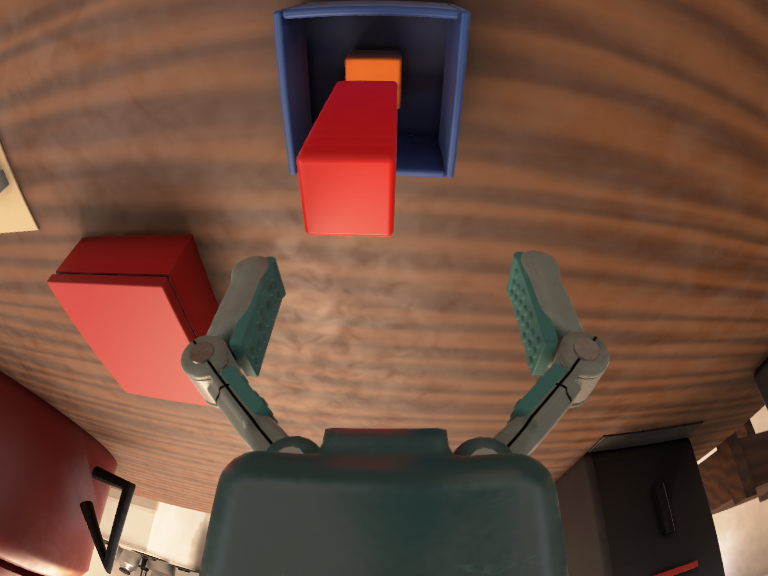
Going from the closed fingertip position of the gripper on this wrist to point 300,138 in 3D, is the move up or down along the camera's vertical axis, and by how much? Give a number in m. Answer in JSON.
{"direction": "up", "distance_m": 0.084}

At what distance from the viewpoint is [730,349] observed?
433 mm

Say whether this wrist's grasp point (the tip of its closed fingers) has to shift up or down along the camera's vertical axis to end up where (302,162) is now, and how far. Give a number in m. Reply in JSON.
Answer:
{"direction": "up", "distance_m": 0.029}

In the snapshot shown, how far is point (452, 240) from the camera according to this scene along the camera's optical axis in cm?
32.9

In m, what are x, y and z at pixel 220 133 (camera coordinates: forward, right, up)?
(0.265, -0.122, 0.115)

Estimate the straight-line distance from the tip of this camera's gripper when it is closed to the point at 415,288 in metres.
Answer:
0.250

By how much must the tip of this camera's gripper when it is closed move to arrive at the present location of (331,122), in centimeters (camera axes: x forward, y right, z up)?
(0.3, -2.0, 4.9)

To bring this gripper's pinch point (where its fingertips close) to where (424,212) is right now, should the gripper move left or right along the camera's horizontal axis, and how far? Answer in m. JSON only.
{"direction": "right", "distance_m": 0.029}

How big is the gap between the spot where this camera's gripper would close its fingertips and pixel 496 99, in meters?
0.188

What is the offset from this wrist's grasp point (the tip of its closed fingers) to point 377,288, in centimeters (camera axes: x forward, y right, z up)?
(25.1, -0.9, -0.6)

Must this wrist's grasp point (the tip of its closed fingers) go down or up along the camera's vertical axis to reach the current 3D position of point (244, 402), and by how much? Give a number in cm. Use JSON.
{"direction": "down", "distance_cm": 3.0}

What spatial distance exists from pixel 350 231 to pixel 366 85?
79 millimetres

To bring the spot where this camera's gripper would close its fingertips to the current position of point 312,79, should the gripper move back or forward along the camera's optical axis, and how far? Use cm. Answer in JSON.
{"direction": "forward", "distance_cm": 11.1}

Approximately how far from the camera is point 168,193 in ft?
0.988

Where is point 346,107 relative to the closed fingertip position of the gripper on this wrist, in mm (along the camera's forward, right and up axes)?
(15, -17, 60)

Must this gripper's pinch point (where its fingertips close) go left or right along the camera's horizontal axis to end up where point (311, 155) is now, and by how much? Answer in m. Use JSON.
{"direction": "left", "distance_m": 0.023}

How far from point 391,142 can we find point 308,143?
24 millimetres

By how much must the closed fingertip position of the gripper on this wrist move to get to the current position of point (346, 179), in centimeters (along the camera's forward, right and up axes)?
(-1.1, -1.4, 2.5)

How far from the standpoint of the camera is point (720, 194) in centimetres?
27.1

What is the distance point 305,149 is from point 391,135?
0.027 meters
